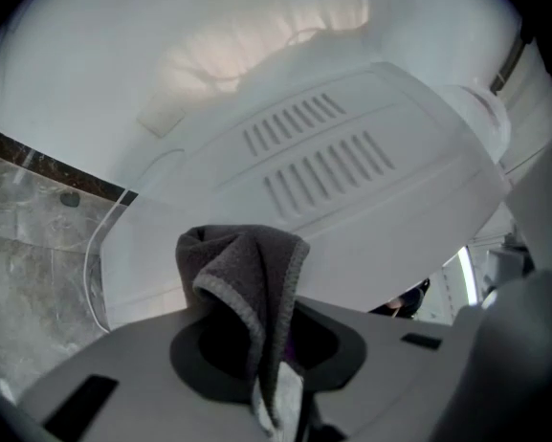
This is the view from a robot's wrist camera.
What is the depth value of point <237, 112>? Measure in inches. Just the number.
12.9
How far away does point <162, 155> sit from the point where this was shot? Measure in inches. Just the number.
12.9
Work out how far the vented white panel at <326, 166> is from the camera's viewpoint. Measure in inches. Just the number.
5.3
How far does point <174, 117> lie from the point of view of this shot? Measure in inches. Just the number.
10.2
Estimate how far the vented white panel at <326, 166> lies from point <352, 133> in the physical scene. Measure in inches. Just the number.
1.9
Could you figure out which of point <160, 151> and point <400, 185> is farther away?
point <160, 151>
